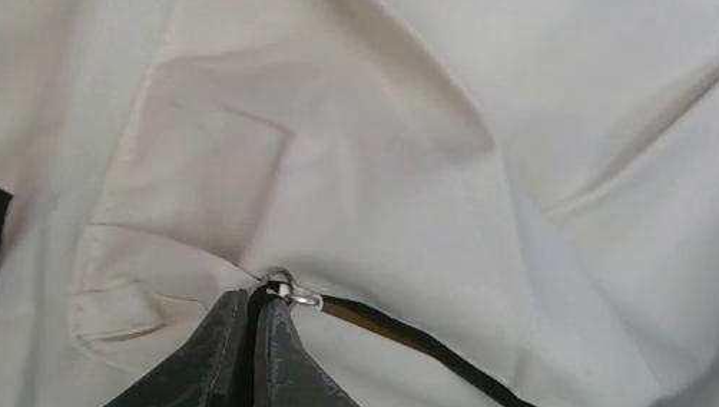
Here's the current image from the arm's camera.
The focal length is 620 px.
- Point (361,212) closer than 10 inches to the lens? Yes or no?
- Yes.
- I'm wondering how far point (450,357) is from point (9,287). Give it in inches.
- 5.0 inches.
- What depth does the camera see point (450,357) at (inches)?
- 6.8 inches.
- Need the farther of point (529,76) and point (9,287) from the camera.
- Point (529,76).
